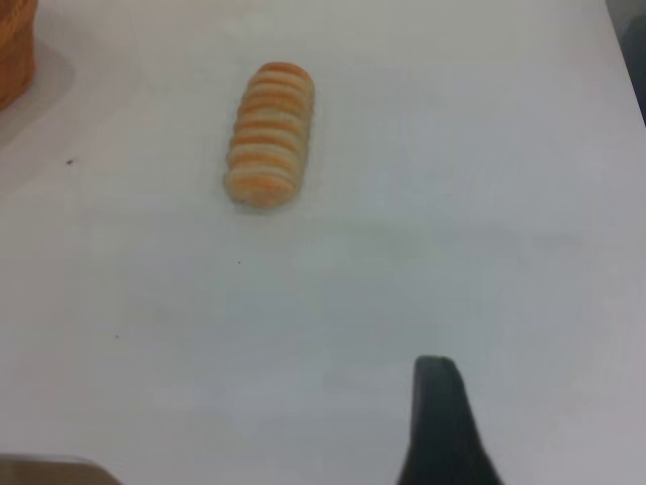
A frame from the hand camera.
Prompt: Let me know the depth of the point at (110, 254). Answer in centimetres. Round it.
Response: 47 cm

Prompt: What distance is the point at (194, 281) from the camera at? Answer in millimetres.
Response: 463 mm

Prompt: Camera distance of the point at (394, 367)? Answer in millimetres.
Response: 434 mm

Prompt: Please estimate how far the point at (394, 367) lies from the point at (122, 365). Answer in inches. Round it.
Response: 7 in

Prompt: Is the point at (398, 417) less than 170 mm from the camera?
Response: nope

